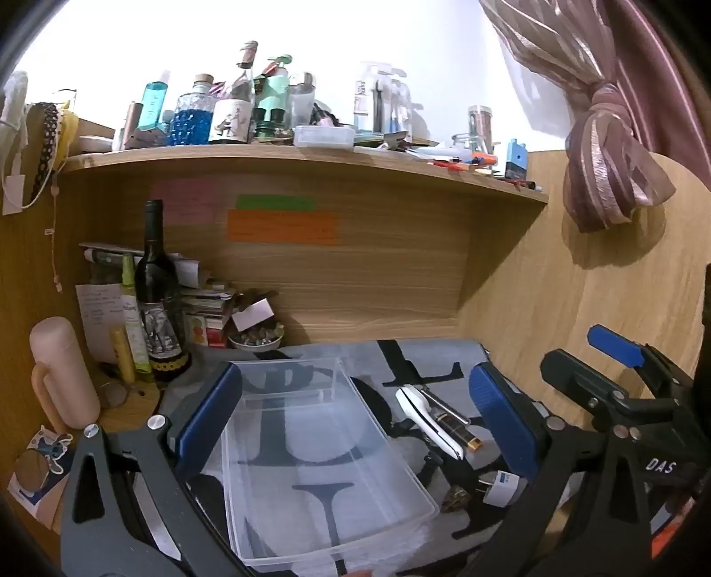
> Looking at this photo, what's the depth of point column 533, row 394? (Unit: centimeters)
38.0 centimeters
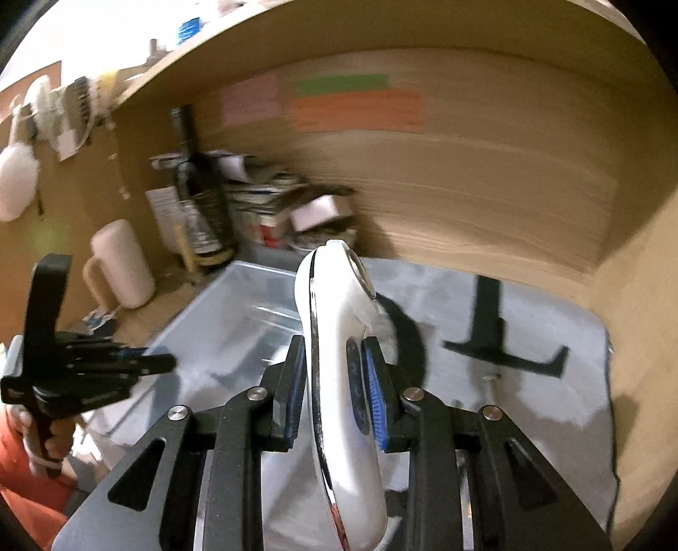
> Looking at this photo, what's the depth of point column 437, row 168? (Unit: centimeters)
32.5 centimeters
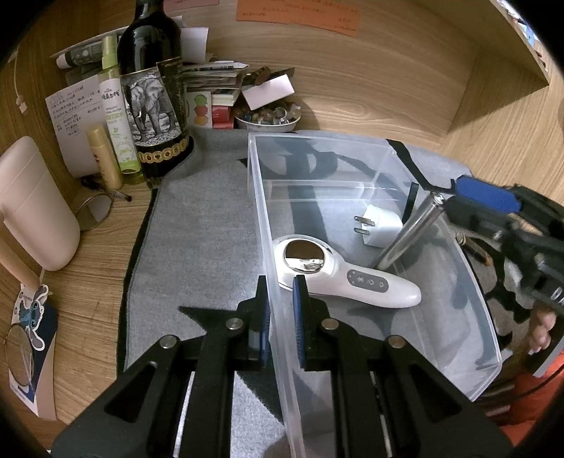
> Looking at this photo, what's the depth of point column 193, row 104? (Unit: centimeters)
23.5 centimeters
